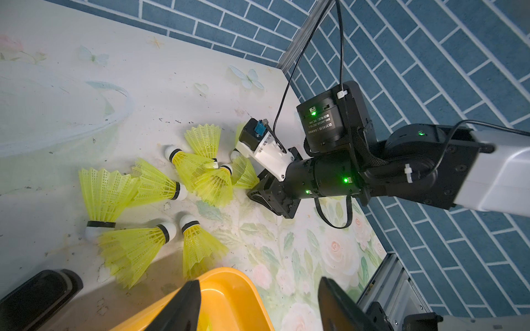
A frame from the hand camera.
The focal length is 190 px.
### gripper-frame offset to the shallow orange-yellow plastic storage box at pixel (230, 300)? [mm] Answer in JSON. Use signs: + is right and up and forward.
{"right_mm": -40, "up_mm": -176, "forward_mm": 98}

### From fingertips to the neon shuttlecock at pixel (131, 247), what's the distance? [mm] Answer in JSON.
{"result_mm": 168}

